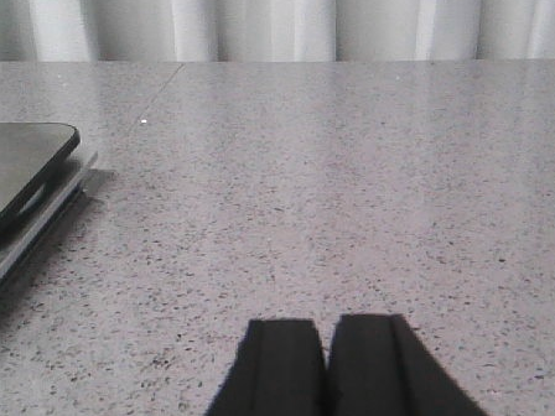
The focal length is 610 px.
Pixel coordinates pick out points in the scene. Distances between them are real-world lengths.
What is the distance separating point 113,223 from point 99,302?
7.6 cm

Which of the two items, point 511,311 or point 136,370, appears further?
point 511,311

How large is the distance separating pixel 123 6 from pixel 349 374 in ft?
2.208

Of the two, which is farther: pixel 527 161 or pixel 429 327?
pixel 527 161

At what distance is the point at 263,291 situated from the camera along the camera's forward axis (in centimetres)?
28.4

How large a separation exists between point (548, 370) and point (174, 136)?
1.058 ft

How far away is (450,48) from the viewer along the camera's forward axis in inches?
26.44

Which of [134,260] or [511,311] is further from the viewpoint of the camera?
[134,260]

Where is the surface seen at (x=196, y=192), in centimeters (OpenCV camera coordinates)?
(-5.0, -1.0, 38.1)

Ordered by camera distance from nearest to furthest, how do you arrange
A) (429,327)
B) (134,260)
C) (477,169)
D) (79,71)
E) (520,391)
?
(520,391)
(429,327)
(134,260)
(477,169)
(79,71)

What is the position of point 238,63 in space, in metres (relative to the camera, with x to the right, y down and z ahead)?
(-0.043, -0.159, 0.674)

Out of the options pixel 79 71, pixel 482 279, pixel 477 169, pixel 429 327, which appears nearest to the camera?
pixel 429 327

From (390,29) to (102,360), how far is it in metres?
0.543

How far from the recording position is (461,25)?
0.663 metres

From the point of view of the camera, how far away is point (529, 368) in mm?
232

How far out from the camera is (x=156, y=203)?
0.369 m

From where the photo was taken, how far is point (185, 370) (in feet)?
0.784

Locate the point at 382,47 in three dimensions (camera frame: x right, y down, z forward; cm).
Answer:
(12.0, -18.3, 68.9)

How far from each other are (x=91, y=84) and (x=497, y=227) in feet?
1.414

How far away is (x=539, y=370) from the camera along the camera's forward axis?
0.759 feet

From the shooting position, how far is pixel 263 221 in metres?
0.346

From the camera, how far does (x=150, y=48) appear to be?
70.4 cm

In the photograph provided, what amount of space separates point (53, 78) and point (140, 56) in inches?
4.41
